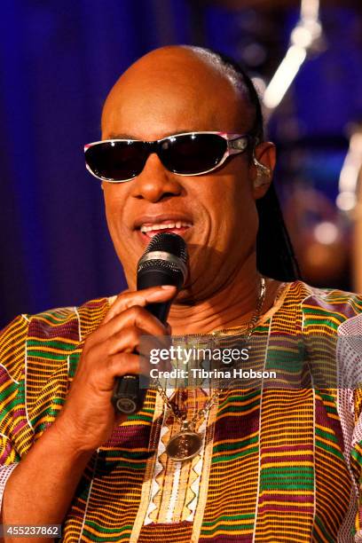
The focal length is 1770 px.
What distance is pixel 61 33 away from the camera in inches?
269

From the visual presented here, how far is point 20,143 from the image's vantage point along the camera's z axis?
6.47m

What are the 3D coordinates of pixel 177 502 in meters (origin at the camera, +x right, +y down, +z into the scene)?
(-0.01, 0.45, 3.46)

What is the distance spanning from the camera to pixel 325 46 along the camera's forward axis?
964 cm

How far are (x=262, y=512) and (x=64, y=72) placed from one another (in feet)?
12.7

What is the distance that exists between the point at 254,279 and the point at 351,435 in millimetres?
757

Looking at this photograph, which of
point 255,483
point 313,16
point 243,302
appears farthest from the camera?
point 313,16

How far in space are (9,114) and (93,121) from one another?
750 mm

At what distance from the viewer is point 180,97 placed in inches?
151

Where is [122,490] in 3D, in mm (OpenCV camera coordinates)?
(-117, 440, 3553)

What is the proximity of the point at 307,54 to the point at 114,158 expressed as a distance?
5801mm

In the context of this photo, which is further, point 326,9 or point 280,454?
point 326,9

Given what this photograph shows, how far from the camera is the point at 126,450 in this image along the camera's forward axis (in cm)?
364

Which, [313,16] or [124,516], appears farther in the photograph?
[313,16]

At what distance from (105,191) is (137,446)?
675 mm

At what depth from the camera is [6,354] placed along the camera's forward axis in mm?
4102

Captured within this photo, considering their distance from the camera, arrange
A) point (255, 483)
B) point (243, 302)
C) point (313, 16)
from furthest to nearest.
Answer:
point (313, 16)
point (243, 302)
point (255, 483)

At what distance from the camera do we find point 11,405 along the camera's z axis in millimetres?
3910

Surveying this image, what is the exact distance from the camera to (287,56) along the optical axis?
9.44 metres

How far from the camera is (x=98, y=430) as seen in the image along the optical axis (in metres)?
3.22

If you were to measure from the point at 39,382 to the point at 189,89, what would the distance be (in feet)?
2.41

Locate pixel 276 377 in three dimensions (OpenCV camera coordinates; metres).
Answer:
(0.20, 0.22, 3.67)

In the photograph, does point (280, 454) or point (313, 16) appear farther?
point (313, 16)
